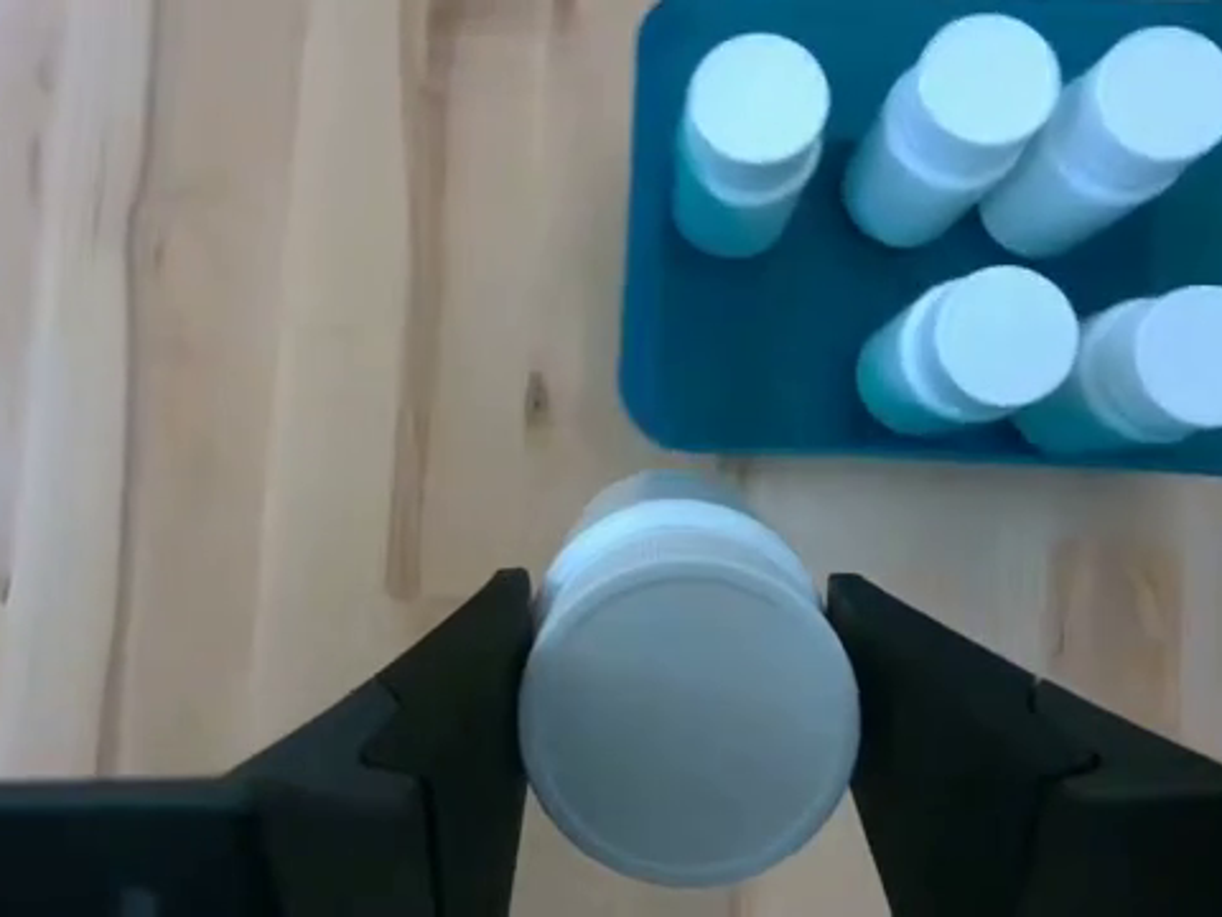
Q: Does a 7 centimeters opening suffice to grasp the bottle at 1144,115 across its width?
A: yes
Q: The cap at 759,87 — depth? No need to be exact.
A: ~21 centimeters
